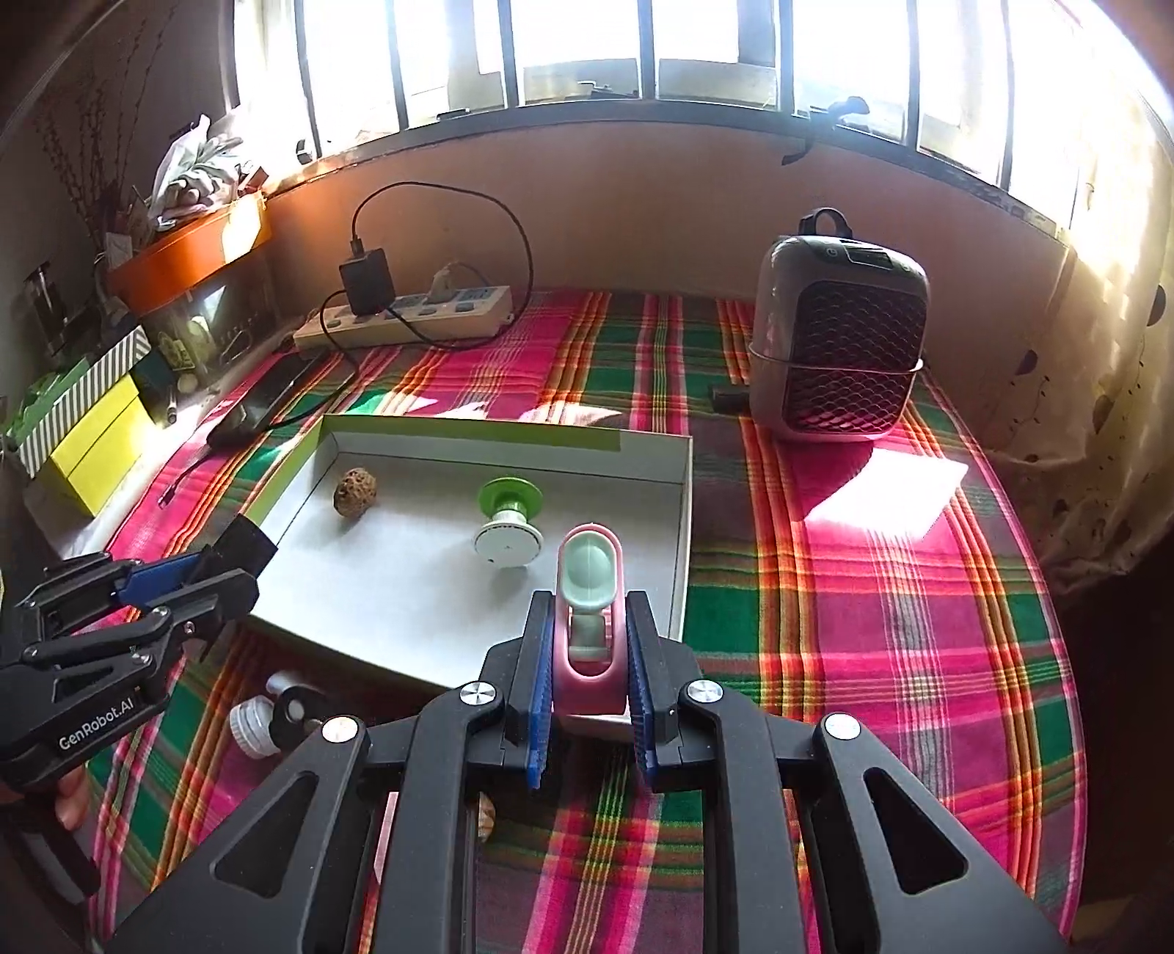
To put the pink clip seen at 588,674 on the opposite side of the walnut seen at 356,488 in the camera's view, should it be moved right or left? left
Which direction, right or left as seen by the camera, moves the walnut seen at 356,488 horizontally farther from the pink clip seen at 588,674? left
A curtain is raised over the photo from its bottom edge. Which of the pink clip seen at 588,674 or the walnut seen at 356,488 gets covered first? the pink clip
Would a depth camera at this viewpoint give the walnut seen at 356,488 a greater depth reading than the pink clip seen at 588,674? yes
